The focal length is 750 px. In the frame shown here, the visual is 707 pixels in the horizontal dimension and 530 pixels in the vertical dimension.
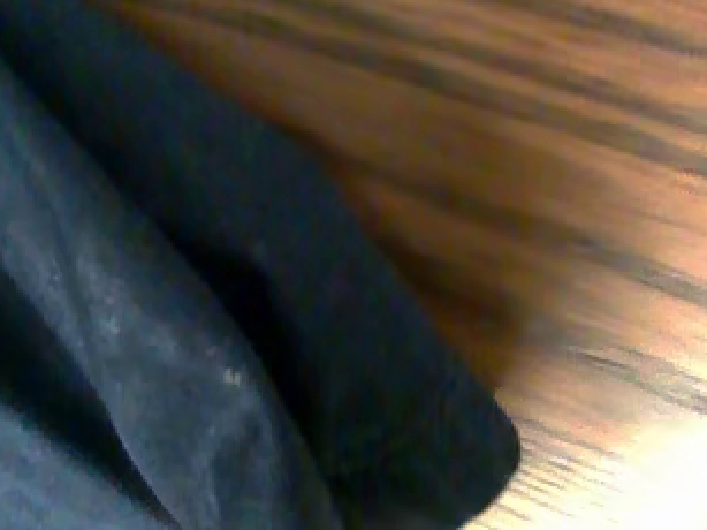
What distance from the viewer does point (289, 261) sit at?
0.09m

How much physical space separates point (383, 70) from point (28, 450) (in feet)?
0.23

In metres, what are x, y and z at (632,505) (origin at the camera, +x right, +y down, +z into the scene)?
(0.032, 0.028, 0.088)

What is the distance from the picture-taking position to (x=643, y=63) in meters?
0.07

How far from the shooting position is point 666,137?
7.6 cm

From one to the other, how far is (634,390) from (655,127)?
0.091ft

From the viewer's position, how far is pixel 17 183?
0.288 ft

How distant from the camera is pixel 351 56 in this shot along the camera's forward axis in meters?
0.08

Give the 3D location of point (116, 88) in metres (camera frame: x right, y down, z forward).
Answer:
(-0.027, -0.020, 0.084)

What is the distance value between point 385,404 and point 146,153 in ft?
0.13

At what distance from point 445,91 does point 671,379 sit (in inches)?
1.52

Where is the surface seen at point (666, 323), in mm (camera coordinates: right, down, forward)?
(32, 6, 81)

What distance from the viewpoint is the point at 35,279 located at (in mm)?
92

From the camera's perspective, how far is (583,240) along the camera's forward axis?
0.262 feet

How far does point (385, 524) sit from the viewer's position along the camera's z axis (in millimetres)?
93

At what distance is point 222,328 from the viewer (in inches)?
3.47

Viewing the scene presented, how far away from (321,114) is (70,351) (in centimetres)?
4.5

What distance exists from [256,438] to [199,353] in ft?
0.04
